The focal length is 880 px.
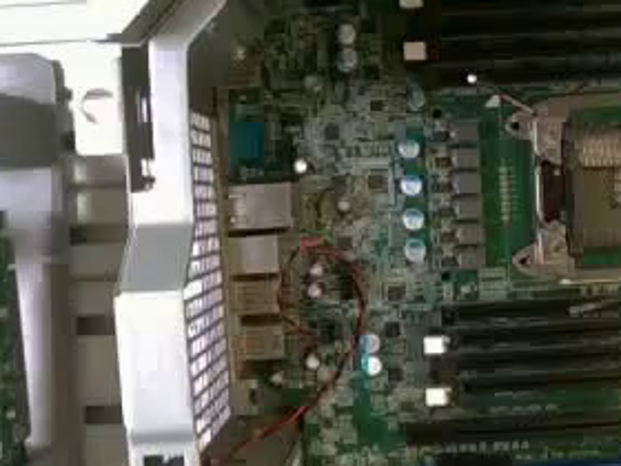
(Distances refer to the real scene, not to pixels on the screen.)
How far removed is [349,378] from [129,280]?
6.47 inches

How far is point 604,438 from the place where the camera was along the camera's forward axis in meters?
0.35

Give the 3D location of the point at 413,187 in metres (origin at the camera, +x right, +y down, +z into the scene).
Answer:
(0.042, -0.018, 0.349)

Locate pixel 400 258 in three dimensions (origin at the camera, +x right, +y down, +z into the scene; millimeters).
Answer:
(37, 10, 357)

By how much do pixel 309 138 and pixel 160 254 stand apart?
150 mm

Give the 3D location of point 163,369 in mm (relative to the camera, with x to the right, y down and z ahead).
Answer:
(-35, 33, 215)

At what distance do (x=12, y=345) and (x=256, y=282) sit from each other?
0.349 feet

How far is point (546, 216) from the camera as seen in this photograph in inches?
13.75

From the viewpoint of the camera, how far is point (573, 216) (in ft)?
1.15

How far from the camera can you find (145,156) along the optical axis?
232mm

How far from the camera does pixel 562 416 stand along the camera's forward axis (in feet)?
1.15

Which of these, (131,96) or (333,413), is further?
(333,413)

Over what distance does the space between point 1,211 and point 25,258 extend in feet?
0.10

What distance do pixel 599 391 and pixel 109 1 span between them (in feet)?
0.81

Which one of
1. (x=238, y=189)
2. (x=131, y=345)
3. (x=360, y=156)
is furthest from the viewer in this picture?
(x=360, y=156)

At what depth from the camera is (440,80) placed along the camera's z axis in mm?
352

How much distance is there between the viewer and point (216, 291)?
0.962ft

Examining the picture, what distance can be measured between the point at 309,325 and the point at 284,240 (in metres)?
0.04

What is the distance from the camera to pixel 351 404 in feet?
1.19

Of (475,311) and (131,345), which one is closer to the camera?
(131,345)

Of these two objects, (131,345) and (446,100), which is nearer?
(131,345)

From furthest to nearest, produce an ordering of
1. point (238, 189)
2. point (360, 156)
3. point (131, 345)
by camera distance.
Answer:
1. point (360, 156)
2. point (238, 189)
3. point (131, 345)

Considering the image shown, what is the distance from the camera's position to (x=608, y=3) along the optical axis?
0.34m
